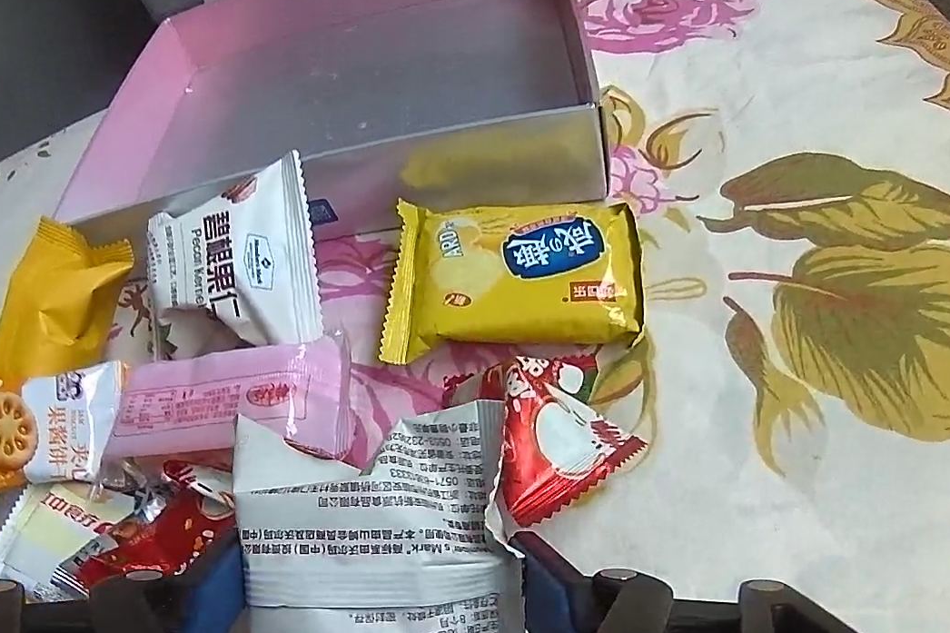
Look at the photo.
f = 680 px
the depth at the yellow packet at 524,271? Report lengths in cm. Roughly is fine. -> About 22 cm
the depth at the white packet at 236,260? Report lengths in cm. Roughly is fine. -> About 23 cm
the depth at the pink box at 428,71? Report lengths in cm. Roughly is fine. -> About 32 cm
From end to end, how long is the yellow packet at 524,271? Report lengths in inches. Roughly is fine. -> About 3 in
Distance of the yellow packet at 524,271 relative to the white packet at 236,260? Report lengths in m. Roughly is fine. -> About 0.10 m
